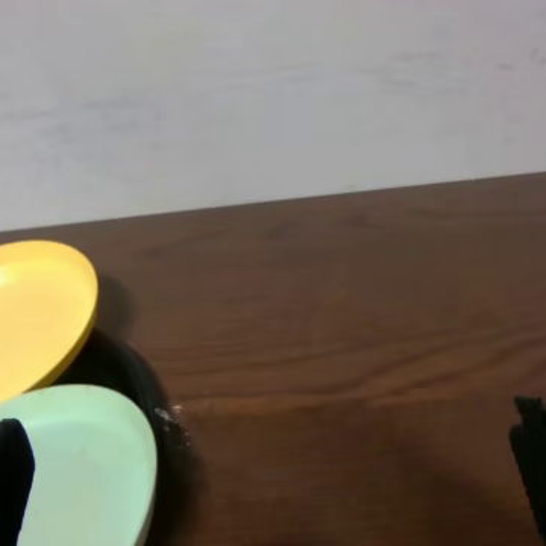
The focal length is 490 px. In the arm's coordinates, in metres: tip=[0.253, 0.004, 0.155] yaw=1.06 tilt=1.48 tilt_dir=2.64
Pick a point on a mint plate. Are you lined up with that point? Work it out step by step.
Mint plate: pixel (75, 457)
Going straight down, the gripper lands: below the picture
Gap right in the picture ≈ -0.127 m
Gap up in the picture ≈ 0.129 m
Picture right, in the arm's axes = (cos(yaw), sin(yaw)) = (cos(1.06), sin(1.06)) = (0.489, 0.872)
Picture up, in the arm's axes = (-sin(yaw), cos(yaw)) = (-0.872, 0.489)
Move = gap right × picture right + gap up × picture up = -0.127 × (0.489, 0.872) + 0.129 × (-0.872, 0.489) = (-0.175, -0.048) m
New position = tip + move = (0.253, 0.004) + (-0.175, -0.048) = (0.078, -0.044) m
Length of the move = √((-0.175)² + (-0.048)²) = 0.181 m
Lined up (within 0.02 m)? 0.181 ≥ 0.02, so no
